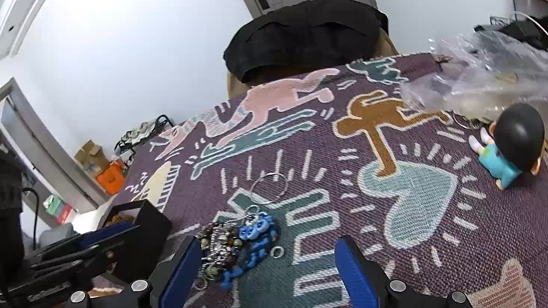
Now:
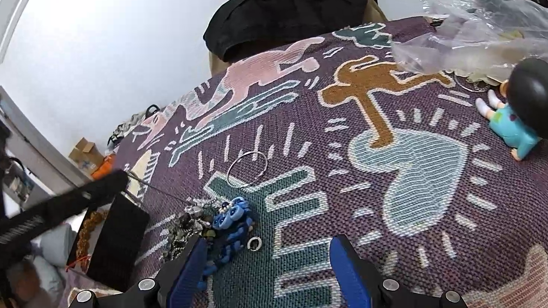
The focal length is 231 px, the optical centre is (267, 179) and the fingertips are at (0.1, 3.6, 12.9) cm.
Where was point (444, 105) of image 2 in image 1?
[441, 141]
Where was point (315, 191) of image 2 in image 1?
[329, 211]
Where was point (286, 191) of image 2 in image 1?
[304, 209]
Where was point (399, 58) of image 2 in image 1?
[405, 96]
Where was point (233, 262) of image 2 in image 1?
[258, 267]
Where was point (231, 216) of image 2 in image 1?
[259, 228]
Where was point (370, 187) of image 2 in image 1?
[375, 209]
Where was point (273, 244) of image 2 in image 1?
[293, 252]
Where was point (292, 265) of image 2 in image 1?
[310, 270]
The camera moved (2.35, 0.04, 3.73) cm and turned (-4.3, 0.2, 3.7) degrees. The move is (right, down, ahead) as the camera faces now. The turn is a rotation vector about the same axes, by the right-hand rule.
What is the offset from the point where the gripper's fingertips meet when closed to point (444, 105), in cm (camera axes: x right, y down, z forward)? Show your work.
Same point in image 1: (441, 141)
Lens distortion: too large to triangulate
Depth by eye ≈ 17.7 cm
Right of the camera ≈ 18.3 cm
Down from the camera ≈ -7.6 cm
Offset = (right, down, depth) - fingertips = (18.3, -7.6, 17.7) - (0.1, 3.6, 12.9) = (18.2, -11.2, 4.8) cm
Between the fingers? no
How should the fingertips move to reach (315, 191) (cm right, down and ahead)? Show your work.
Same point in image 1: (329, 211)
Lens distortion: too large to triangulate
Depth by eye ≈ 19.2 cm
Right of the camera = (x - centre x) * depth / focal length = (315 - 267) * 19.2 / 231 = 4.0 cm
Down from the camera = (y - centre y) * depth / focal length = (191 - 179) * 19.2 / 231 = 1.0 cm
Offset = (right, down, depth) - fingertips = (4.0, 1.0, 19.2) - (0.1, 3.6, 12.9) = (3.9, -2.6, 6.3) cm
Between the fingers? no
